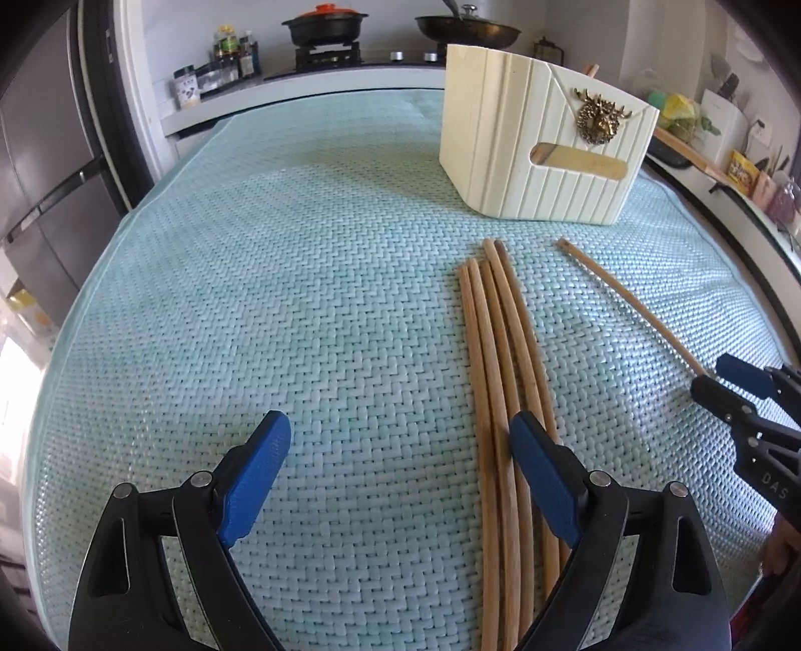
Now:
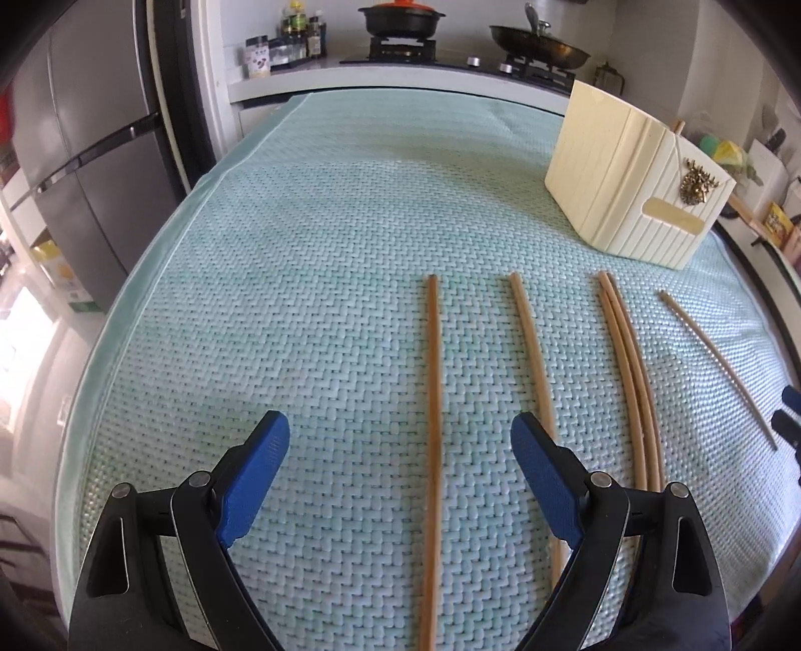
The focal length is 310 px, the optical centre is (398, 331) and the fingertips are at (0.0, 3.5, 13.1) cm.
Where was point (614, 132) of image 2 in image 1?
[478, 80]
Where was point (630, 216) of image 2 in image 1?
[518, 169]
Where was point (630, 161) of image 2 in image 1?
[498, 106]
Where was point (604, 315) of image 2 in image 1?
[484, 286]
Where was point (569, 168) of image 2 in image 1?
[452, 136]
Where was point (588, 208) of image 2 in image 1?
[470, 172]
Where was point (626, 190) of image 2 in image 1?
[502, 140]
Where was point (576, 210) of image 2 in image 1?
[460, 178]
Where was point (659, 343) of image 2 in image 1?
[566, 310]
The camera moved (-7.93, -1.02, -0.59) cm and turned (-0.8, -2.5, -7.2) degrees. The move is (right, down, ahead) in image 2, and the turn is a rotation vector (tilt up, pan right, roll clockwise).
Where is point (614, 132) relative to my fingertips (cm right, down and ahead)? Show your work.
In image 1: (478, 80)
Lens distortion: too large to triangulate
Depth by eye ≈ 15.0 cm
Right of the camera ≈ 15.9 cm
Down from the camera ≈ -14.6 cm
From the fingertips = (right, down, depth) - fingertips = (15.9, -14.6, 15.0) - (0.0, 3.5, 13.1) = (15.9, -18.1, 1.9) cm
Between the fingers? no
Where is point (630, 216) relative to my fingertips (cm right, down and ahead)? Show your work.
In image 1: (518, 169)
Lens distortion: too large to triangulate
Depth by eye ≈ 17.8 cm
Right of the camera ≈ 18.1 cm
Down from the camera ≈ -9.0 cm
From the fingertips = (right, down, depth) - fingertips = (18.1, -9.0, 17.8) - (0.0, 3.5, 13.1) = (18.1, -12.5, 4.7) cm
Between the fingers? no
